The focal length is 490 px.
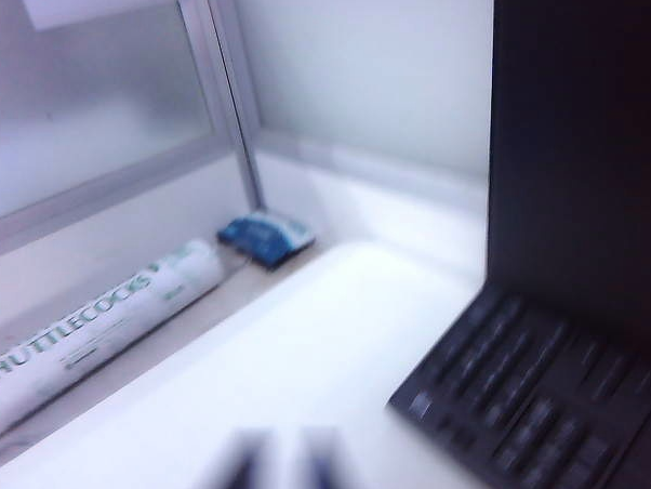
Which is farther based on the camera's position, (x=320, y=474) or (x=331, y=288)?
(x=331, y=288)

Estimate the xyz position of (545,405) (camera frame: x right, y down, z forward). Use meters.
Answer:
(0.154, 0.112, 0.344)

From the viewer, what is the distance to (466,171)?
1.588ft

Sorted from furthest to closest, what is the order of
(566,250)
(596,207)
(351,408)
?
1. (351,408)
2. (566,250)
3. (596,207)

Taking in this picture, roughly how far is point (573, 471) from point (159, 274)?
47.8 centimetres

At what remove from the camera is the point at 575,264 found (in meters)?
0.33

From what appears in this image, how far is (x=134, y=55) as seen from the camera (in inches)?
24.15

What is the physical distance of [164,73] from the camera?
64.8 centimetres

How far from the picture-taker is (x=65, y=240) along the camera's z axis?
0.60 metres

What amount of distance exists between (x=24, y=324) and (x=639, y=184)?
2.114 feet

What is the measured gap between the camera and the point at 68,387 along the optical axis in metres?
0.55

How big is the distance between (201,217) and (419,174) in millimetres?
355

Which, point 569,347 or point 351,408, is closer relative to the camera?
point 569,347

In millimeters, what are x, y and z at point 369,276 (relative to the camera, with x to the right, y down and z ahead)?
(50, 36, 555)

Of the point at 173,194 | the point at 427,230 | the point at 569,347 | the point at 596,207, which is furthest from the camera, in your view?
the point at 173,194

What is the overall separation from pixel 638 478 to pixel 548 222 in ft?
0.54

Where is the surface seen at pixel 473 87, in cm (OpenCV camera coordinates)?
(13.2, -14.0, 43.5)

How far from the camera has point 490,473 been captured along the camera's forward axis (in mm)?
329

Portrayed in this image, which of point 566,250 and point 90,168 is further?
point 90,168

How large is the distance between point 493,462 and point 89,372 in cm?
44.7

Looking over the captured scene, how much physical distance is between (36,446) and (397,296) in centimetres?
35.2

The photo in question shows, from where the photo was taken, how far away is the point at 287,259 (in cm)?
70.7

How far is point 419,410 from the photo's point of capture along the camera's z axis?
0.38 metres
